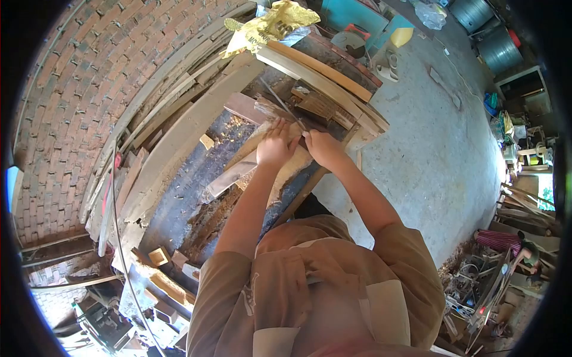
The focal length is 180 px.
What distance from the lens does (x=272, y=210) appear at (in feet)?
2.000

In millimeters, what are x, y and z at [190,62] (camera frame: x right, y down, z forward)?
(-697, -839, 974)

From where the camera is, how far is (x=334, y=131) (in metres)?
0.628

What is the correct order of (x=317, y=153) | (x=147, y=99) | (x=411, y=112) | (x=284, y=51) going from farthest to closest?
(x=411, y=112)
(x=147, y=99)
(x=284, y=51)
(x=317, y=153)

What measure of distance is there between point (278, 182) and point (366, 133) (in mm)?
553

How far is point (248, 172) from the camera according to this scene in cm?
46.0

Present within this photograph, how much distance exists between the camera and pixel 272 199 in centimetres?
45.6

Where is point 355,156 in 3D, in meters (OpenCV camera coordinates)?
(0.514, -0.173, 1.321)

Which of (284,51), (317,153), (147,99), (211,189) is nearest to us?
(317,153)

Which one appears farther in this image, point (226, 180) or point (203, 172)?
point (203, 172)

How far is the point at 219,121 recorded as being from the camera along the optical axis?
0.602 metres

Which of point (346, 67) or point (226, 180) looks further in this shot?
point (346, 67)

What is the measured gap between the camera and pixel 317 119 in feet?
1.987

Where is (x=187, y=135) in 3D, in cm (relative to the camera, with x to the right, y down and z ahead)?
(-54.8, -23.9, 87.7)

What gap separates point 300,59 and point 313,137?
39.9 cm

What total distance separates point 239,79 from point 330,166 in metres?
0.864

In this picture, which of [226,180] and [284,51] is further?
[284,51]

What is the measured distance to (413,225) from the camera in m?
1.393

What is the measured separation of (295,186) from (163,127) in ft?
3.272

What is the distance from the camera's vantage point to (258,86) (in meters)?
0.606

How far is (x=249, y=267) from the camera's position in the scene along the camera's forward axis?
0.913 ft

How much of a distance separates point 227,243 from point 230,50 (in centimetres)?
121.1

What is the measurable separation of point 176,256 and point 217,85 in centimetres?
89.1
